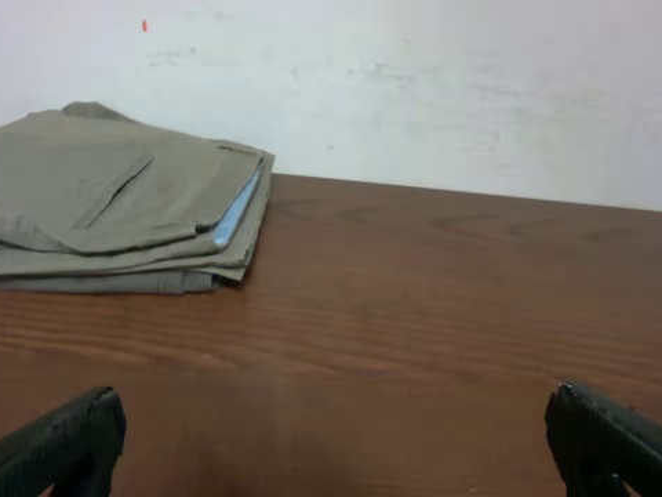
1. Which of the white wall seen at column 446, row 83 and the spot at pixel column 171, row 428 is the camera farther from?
The white wall seen at column 446, row 83 is the farther one.
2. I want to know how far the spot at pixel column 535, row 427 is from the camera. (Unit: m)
It's about 0.298 m away.
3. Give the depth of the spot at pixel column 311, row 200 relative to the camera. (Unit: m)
The spot at pixel column 311, row 200 sits about 0.547 m away.
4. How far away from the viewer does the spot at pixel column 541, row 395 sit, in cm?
Its depth is about 32.2 cm.
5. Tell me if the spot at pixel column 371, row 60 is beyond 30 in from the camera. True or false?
false
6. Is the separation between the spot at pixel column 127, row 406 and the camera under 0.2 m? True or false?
false
